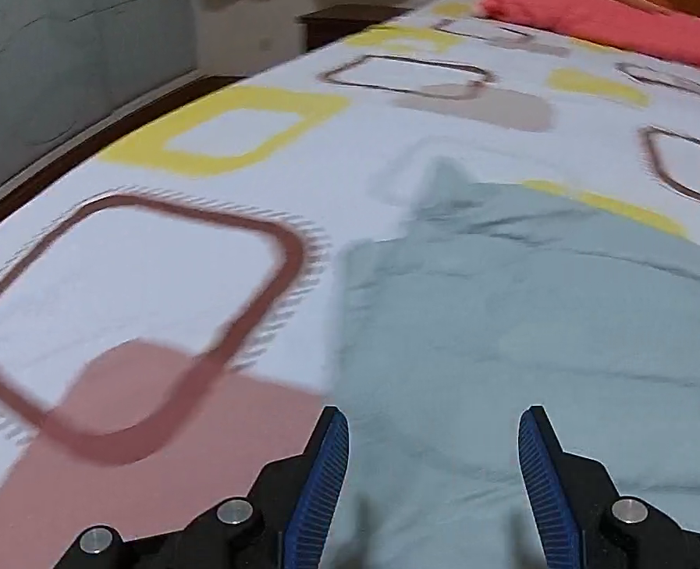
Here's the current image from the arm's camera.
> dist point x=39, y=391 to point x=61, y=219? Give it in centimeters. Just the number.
18.8
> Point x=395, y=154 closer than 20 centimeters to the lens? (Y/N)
N
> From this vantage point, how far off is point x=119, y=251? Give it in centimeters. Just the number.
32.6
